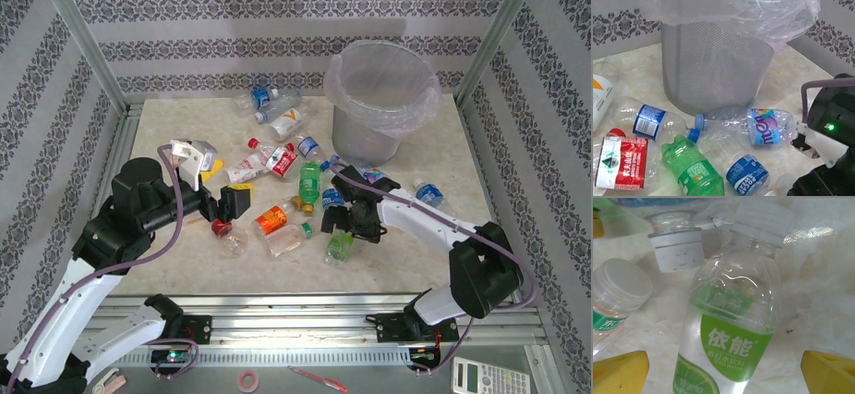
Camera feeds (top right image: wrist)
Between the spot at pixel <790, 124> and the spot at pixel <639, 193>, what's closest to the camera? It looks like the spot at pixel <639, 193> is nearer.
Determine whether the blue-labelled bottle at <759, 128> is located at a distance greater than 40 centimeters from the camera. yes
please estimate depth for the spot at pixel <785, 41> It's 53.9 centimeters away.
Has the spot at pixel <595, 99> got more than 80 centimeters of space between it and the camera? no
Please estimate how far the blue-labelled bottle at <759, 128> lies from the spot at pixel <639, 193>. Roughly 23.6 centimeters.
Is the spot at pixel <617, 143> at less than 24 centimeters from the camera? no
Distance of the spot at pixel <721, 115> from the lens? Looks like 60.2 centimeters.
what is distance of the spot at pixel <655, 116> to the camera Its depth is about 54.5 centimeters.
